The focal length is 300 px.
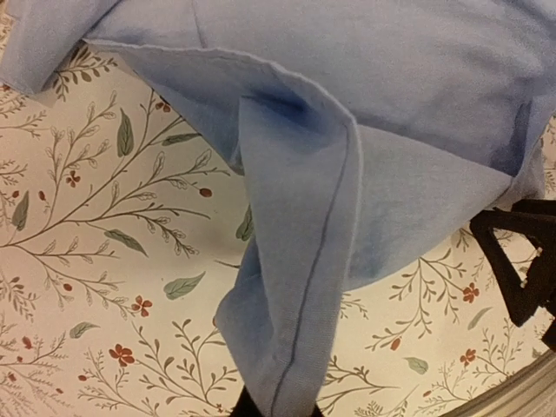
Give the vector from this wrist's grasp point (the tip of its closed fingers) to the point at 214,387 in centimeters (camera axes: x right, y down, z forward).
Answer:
(-4.4, 8.0, 9.0)

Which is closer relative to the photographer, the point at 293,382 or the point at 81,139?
the point at 293,382

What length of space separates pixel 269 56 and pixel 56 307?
9.62 inches

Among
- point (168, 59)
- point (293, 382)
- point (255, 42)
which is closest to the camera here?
point (293, 382)

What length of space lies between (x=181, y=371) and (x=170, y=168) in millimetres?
143

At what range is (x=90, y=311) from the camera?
0.582 feet

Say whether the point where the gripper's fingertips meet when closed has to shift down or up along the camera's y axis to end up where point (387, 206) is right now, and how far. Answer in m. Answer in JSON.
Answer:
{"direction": "up", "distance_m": 0.051}

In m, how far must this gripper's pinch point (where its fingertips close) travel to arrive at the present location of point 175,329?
0.117

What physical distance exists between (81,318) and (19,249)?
0.077 meters

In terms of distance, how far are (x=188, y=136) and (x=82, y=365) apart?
0.195 metres

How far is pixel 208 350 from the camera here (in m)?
0.184

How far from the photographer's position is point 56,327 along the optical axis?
174 millimetres

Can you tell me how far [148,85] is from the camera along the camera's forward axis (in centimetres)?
18.4

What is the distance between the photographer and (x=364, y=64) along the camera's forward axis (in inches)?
7.52

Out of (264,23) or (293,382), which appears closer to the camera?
(293,382)

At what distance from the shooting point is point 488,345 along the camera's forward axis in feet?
0.664

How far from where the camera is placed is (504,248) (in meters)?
0.205

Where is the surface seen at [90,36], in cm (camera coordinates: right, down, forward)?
(-14.3, -13.0, 17.3)

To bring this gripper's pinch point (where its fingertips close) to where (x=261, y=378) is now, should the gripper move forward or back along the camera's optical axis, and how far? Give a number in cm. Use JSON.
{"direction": "back", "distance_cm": 2.4}

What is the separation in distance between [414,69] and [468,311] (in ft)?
0.657

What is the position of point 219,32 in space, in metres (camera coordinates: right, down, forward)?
(-0.040, -0.122, 0.184)

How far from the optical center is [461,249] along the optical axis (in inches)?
7.90

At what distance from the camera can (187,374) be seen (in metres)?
0.182

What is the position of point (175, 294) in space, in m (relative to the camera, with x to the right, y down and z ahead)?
(-0.066, 0.059, 0.183)

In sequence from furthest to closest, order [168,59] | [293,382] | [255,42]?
[255,42] > [168,59] > [293,382]

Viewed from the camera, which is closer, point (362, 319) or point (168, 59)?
point (168, 59)

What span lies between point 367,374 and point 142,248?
0.614 ft
